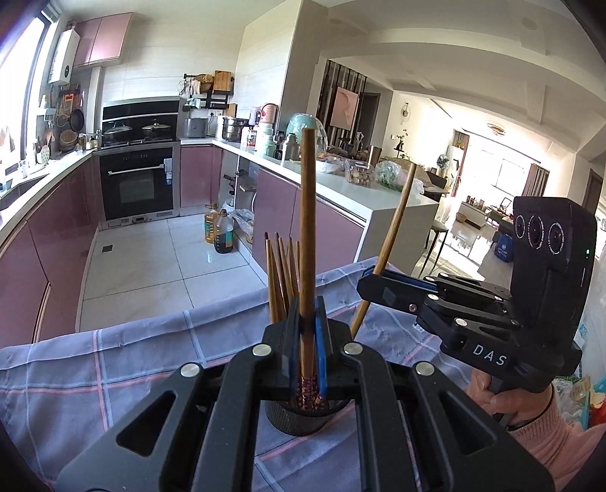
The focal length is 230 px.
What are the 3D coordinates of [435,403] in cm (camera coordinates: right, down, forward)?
(3.8, 4.7, 4.9)

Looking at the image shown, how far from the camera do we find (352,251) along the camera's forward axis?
2.706 feet

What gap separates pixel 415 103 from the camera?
3970mm

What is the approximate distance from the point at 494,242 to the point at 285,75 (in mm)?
4146

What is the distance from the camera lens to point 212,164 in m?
2.107

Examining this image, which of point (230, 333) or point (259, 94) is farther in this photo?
point (259, 94)

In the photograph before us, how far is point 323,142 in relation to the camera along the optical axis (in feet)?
5.381

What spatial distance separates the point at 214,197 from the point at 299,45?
66.08 inches

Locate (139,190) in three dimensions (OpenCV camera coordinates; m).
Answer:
(-1.587, -0.515, 1.780)

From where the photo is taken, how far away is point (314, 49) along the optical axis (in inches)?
55.44

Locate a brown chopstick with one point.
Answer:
[308, 227]

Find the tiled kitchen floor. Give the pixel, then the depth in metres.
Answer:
[152, 265], 1.474 metres

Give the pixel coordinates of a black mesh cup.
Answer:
[292,422]

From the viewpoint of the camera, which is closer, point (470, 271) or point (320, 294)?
point (320, 294)

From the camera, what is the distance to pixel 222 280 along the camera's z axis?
151.7 centimetres

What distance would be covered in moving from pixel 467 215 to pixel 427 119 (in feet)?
7.973

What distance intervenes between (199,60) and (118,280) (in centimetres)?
242.6

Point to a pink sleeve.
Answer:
(558, 440)

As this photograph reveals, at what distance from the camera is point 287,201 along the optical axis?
113.4 cm

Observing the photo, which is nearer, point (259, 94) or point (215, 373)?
point (215, 373)

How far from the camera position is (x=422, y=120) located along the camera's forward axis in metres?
4.300
